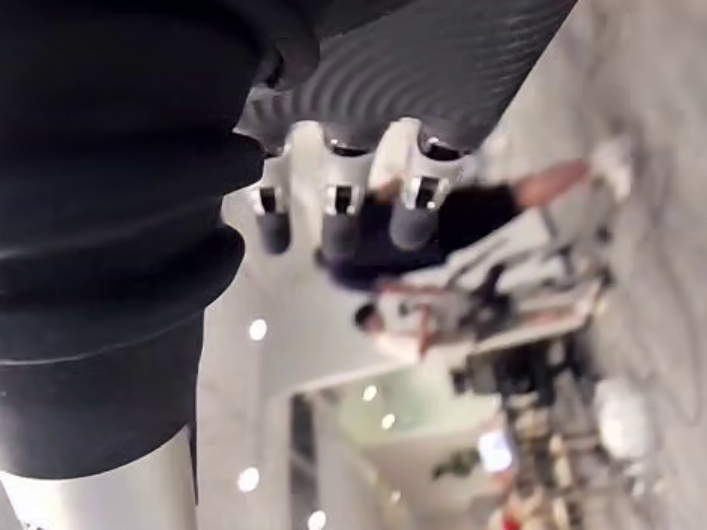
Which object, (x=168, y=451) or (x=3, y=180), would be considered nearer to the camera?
(x=3, y=180)

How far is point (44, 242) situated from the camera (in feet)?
0.228

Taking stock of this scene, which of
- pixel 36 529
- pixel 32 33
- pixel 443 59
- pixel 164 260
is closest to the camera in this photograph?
pixel 32 33

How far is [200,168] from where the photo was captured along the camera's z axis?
87mm

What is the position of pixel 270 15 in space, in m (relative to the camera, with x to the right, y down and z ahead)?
(-0.017, -0.050, 0.094)

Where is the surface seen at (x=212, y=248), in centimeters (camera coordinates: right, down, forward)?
(-3.1, -0.3, 9.7)

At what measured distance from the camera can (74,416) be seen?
0.094 metres

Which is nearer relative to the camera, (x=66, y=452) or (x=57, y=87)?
(x=57, y=87)

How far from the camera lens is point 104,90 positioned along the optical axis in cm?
6.9

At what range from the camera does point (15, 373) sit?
0.084 m

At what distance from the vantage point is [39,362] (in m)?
0.082

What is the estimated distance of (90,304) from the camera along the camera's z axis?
3.09 inches

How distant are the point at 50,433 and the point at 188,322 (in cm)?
4.1

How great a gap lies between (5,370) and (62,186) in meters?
0.043

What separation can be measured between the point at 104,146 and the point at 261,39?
1.66 inches

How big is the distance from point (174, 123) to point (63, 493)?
9.9cm

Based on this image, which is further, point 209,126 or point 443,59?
point 443,59

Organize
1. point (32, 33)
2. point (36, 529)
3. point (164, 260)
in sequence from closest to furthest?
point (32, 33)
point (164, 260)
point (36, 529)

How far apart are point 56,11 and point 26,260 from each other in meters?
0.037

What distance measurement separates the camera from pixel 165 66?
76mm

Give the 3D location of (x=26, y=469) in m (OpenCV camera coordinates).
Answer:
(-0.077, 0.048, 0.100)

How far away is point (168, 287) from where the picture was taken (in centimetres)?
8.8
